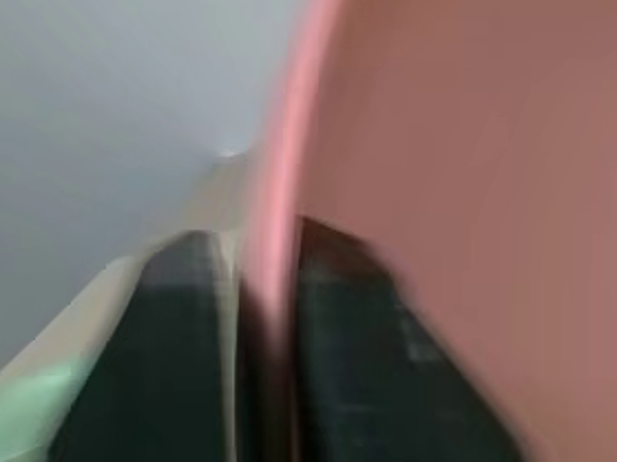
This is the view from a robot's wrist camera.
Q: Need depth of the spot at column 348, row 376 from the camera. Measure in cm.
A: 7 centimetres
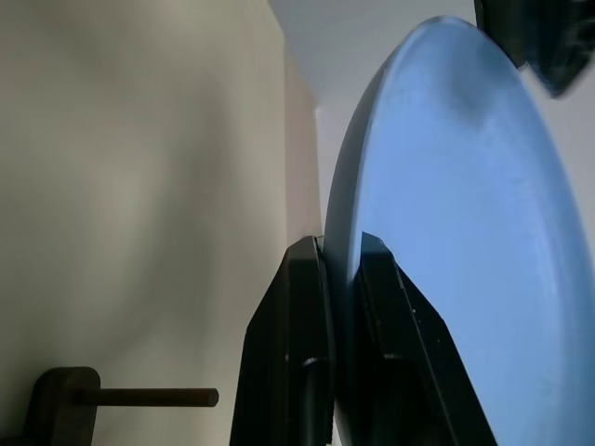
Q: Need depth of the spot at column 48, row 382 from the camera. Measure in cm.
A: 18 centimetres
